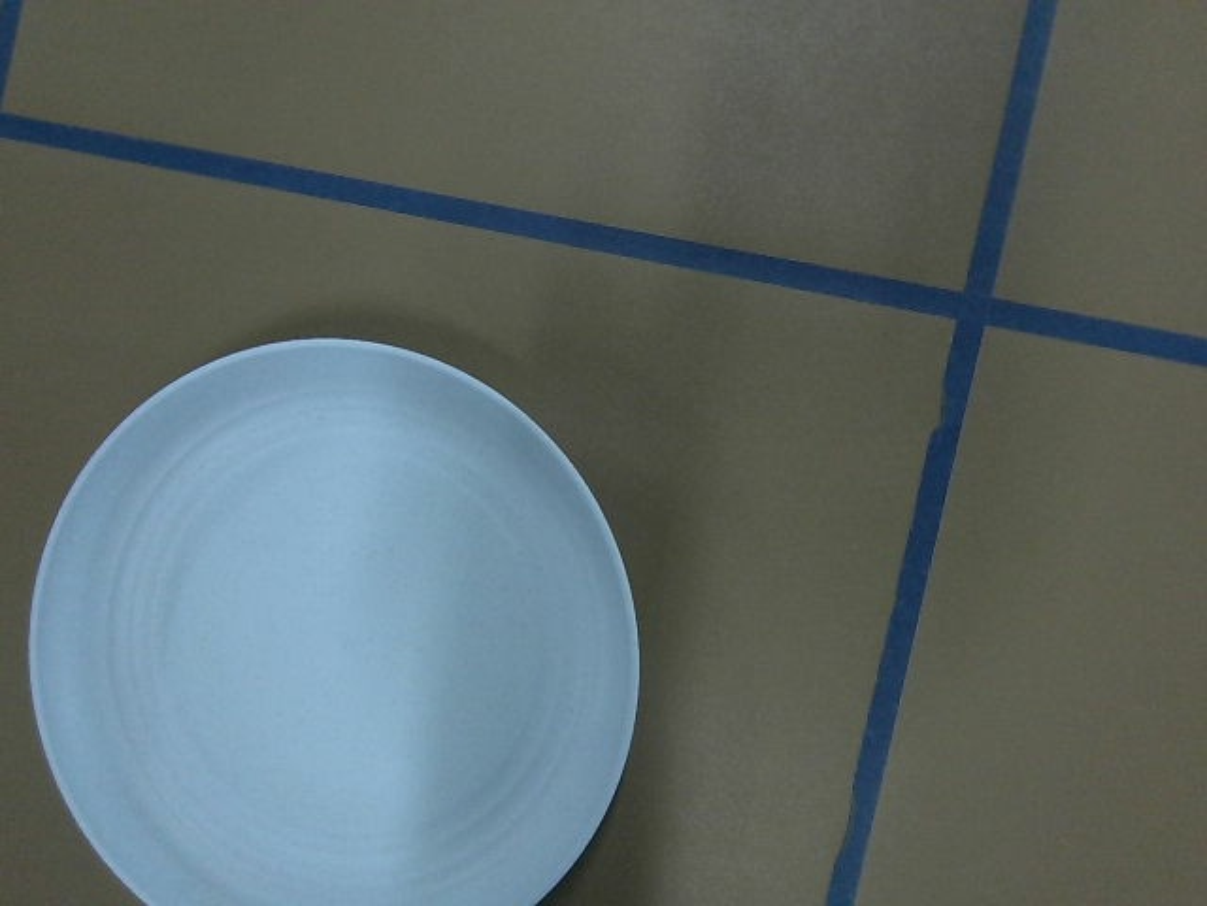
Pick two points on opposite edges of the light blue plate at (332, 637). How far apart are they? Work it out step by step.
Real size ≈ 22.4 cm
Edges: (33, 622), (634, 622)
Size in the image = 634 − 33 = 601 px
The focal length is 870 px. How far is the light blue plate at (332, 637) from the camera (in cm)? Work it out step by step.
Distance from the camera = focal length × real size ÷ size in the image = 870 × 22.4 ÷ 601 = 32.4 cm
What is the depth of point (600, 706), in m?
0.310
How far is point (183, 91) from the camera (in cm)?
34.4
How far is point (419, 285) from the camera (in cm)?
33.7
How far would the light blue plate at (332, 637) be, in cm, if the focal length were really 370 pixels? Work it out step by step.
Distance from the camera = focal length × real size ÷ size in the image = 370 × 22.4 ÷ 601 = 13.8 cm
